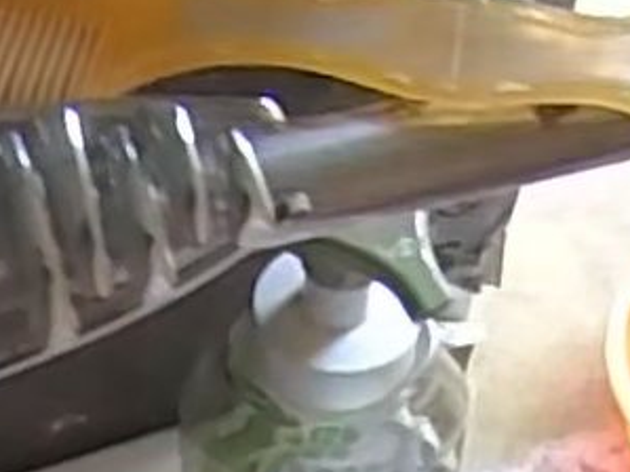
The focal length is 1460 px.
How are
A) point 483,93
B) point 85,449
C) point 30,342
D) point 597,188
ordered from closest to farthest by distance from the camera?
1. point 30,342
2. point 483,93
3. point 85,449
4. point 597,188

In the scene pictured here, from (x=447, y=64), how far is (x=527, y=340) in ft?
4.609

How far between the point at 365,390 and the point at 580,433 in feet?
4.048

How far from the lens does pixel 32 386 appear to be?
0.459m

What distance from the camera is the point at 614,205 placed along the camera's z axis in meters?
1.658

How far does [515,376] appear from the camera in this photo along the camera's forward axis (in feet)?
5.253

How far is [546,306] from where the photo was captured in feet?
5.324

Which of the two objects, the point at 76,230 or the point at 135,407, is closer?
the point at 76,230

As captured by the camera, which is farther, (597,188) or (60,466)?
(597,188)

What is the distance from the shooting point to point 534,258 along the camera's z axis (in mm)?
1641

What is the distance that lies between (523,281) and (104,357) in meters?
1.193

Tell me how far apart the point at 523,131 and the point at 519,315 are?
55.72 inches

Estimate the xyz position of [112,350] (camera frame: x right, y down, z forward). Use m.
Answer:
(-0.065, 0.037, 0.467)

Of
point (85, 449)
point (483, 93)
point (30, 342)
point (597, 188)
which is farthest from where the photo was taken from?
point (597, 188)

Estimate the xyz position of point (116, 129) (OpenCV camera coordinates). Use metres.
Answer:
(-0.028, -0.015, 0.204)

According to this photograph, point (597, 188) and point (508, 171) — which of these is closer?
point (508, 171)

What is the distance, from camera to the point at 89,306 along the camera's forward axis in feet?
0.658

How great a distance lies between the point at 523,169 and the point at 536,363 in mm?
1399

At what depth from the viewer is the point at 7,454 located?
464mm

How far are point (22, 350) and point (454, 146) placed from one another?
0.238 feet

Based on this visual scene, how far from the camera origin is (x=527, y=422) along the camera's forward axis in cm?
157.8

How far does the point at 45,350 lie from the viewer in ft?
0.655

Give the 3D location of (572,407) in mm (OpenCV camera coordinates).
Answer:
(272, 183, 1587)
